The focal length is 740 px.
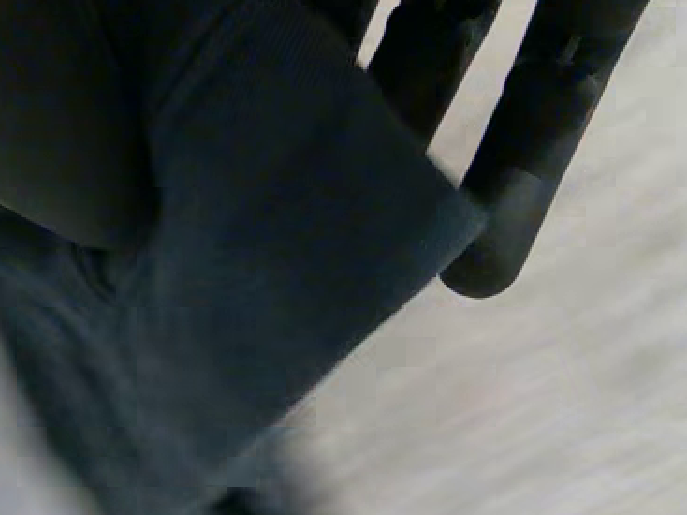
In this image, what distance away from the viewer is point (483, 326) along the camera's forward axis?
1.776ft

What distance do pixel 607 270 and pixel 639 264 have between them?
0.066 ft

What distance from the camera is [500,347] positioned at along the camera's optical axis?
0.535 metres

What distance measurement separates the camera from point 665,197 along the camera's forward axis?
53.4cm

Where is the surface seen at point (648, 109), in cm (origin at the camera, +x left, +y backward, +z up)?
(-21.2, -54.8, 10.4)

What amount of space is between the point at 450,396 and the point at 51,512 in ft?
0.981

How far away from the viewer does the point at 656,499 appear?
0.491 meters

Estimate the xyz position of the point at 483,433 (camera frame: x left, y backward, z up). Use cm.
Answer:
(-9.6, -52.4, -12.2)

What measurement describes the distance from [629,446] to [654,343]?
0.229 feet

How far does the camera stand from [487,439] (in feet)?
1.713

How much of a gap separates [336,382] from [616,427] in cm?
19.1

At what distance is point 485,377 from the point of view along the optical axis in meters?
0.532

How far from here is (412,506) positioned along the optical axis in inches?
20.56

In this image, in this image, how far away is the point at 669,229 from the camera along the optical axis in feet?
1.736

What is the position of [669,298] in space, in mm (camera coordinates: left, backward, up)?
(-214, -519, -28)

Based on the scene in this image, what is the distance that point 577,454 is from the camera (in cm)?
50.8
